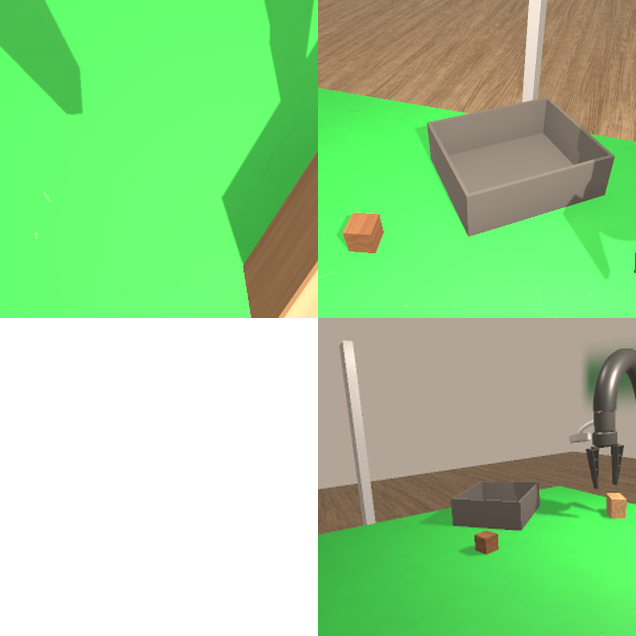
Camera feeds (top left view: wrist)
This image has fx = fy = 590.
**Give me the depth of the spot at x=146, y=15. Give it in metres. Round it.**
about 0.23 metres

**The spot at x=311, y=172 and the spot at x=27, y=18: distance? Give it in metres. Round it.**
about 0.13 metres

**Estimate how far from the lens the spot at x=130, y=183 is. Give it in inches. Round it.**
about 10 inches

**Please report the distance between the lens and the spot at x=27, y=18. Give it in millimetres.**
about 232 millimetres

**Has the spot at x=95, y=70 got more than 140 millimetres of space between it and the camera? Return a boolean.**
true

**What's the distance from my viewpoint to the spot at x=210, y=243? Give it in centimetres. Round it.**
about 25 centimetres

